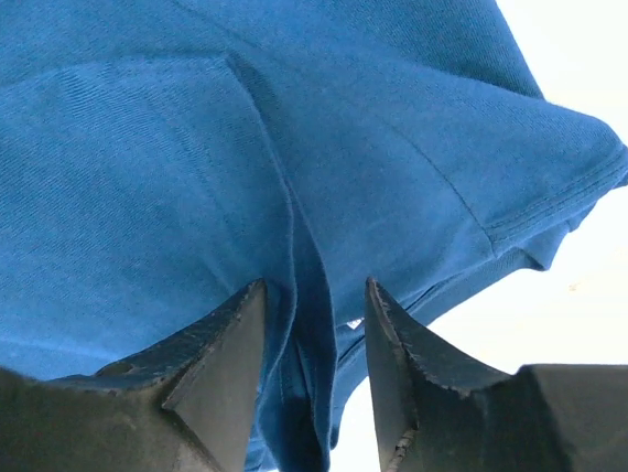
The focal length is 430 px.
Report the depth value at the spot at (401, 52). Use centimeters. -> 12.8 cm or so.
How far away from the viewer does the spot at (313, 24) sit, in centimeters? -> Depth: 11.5 cm.
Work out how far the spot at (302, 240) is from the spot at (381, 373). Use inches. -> 2.6 in or so.
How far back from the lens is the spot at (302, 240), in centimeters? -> Its depth is about 15.4 cm.
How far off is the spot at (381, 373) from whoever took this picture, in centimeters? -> About 9.7 cm from the camera.
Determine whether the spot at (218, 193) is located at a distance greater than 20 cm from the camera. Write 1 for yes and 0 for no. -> 0
